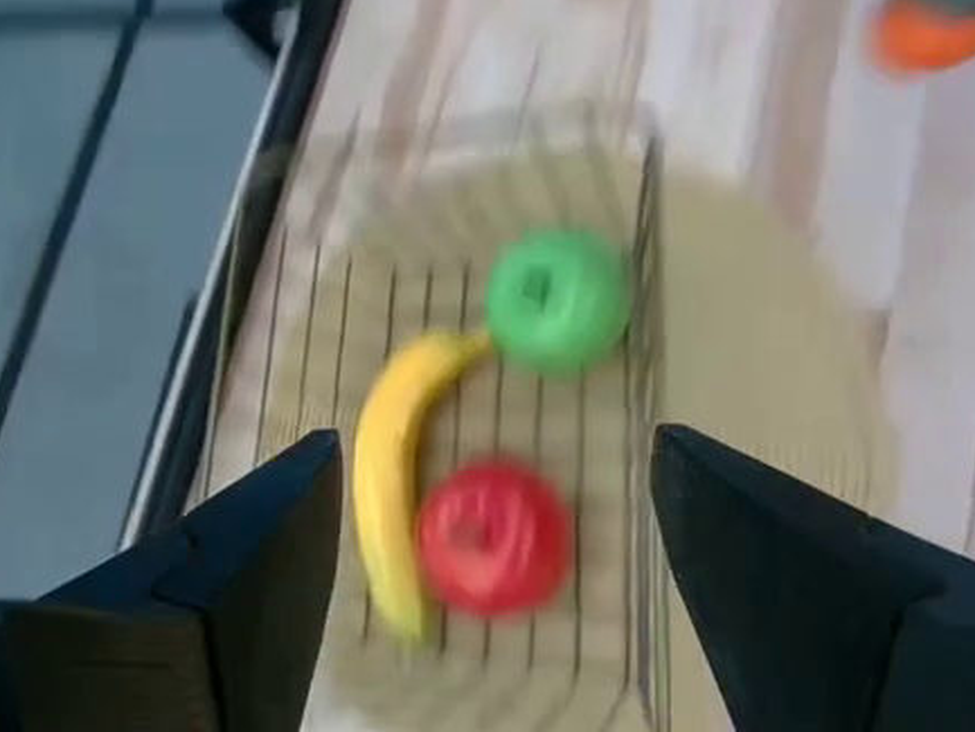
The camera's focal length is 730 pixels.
If the banana were picked up and set down at the green apple located at (557, 298), it would have traveled across the image to the right.
Sliding the red apple located at (489, 534) over to the green apple located at (557, 298) would move it in the image in this vertical direction: up.
To get the banana located at (395, 474) to the position of the red apple located at (489, 534), move it in camera terms 4.8 centimetres right, 1.8 centimetres down and 6.2 centimetres back.
